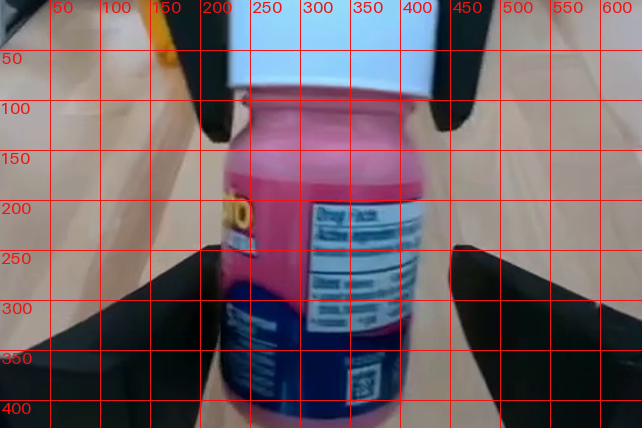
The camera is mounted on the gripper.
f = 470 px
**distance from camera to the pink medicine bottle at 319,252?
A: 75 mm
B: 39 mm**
A

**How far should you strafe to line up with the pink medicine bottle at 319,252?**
Left 6 mm.

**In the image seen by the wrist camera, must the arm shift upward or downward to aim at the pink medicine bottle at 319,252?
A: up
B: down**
A

